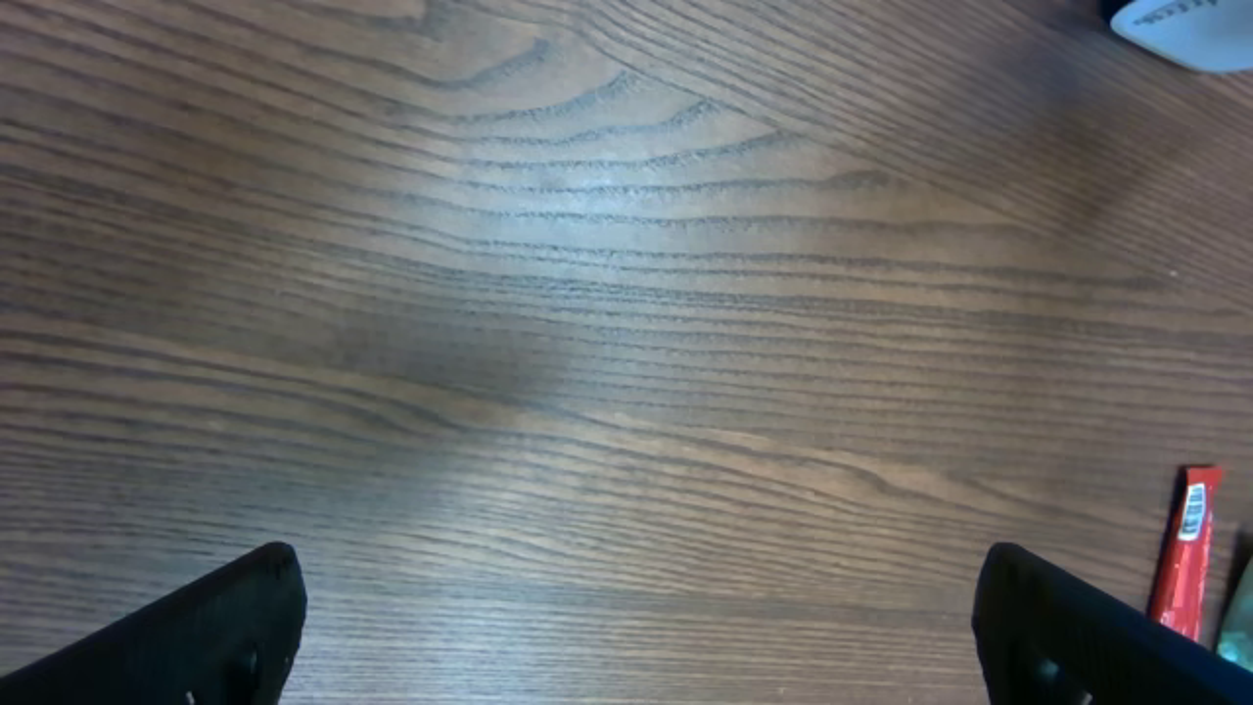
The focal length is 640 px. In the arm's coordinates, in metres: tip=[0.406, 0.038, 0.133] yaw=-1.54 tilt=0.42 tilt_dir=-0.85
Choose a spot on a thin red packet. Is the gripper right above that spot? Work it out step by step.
Thin red packet: at (1185, 559)
Spot straight below the gripper: (498, 375)
Offset right in the picture: about 0.397 m
Offset up in the picture: about -0.137 m
Picture right, in the arm's axes = (cos(yaw), sin(yaw)) = (cos(-1.54), sin(-1.54)) = (0.031, -1.000)
Picture up, in the arm's axes = (-sin(yaw), cos(yaw)) = (1.000, 0.031)
Move = offset right * picture right + offset up * picture up = 0.397 * (0.031, -1.000) + (-0.137) * (1.000, 0.031) = (-0.125, -0.401) m
Goal = tip + move = (0.406, 0.038) + (-0.125, -0.401) = (0.281, -0.363) m
Length of the move = sqrt((-0.125)^2 + (-0.401)^2) = 0.420 m
Lined up (within 0.02 m)? 0.420 >= 0.02, so no
